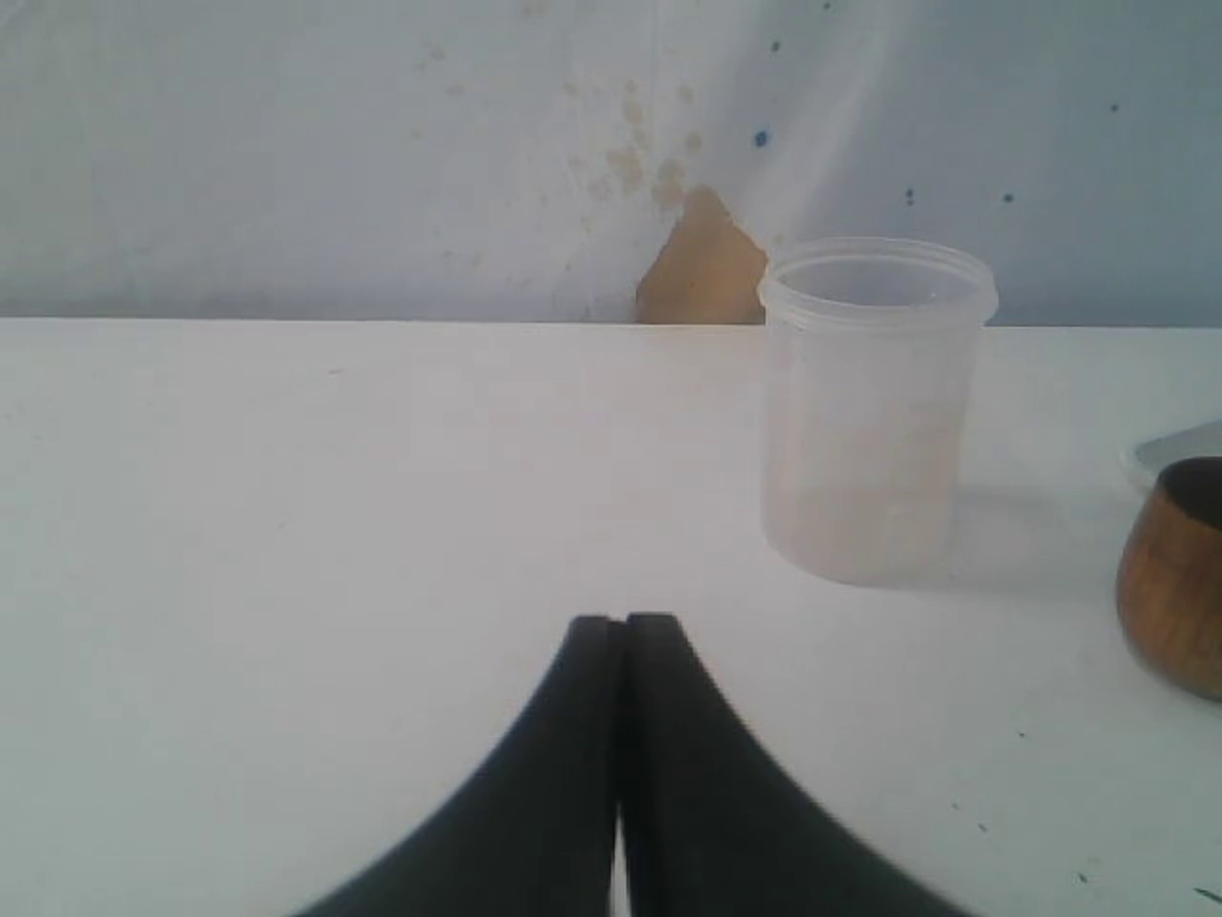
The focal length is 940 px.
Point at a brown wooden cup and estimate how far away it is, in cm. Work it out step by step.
Location: (1175, 574)
Endpoints: (1168, 467), (1168, 679)
Size in pixels = 679 - 467 = 212 px
Actual size: about 8.4 cm
Depth = focal length * actual size / size in pixels = 940 * 8.4 / 212 = 37.2 cm
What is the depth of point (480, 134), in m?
0.727
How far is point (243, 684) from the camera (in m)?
0.397
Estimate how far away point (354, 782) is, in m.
0.350
